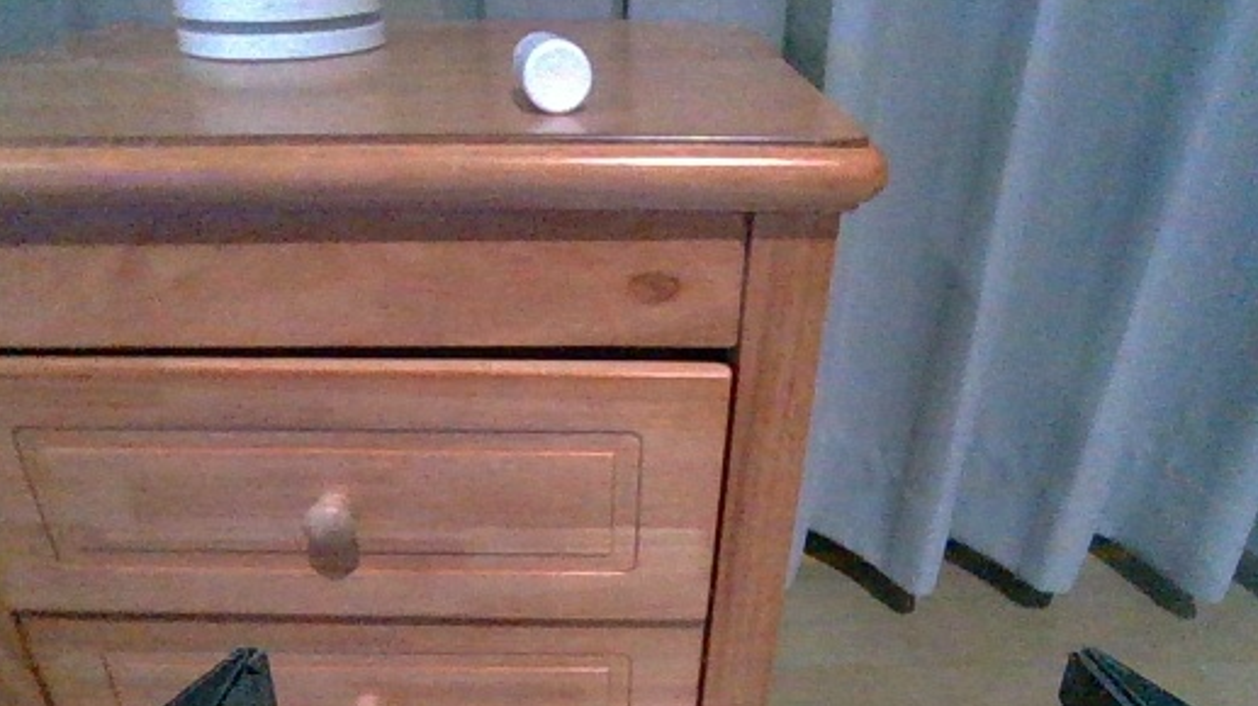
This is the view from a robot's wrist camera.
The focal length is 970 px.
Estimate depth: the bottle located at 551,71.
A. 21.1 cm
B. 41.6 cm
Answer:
B. 41.6 cm
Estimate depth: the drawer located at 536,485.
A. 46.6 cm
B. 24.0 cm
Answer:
A. 46.6 cm
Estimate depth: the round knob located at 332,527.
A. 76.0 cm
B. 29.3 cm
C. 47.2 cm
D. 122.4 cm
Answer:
C. 47.2 cm
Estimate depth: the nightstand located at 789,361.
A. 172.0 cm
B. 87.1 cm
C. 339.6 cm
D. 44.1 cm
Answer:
D. 44.1 cm
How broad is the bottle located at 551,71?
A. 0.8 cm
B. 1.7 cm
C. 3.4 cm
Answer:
C. 3.4 cm
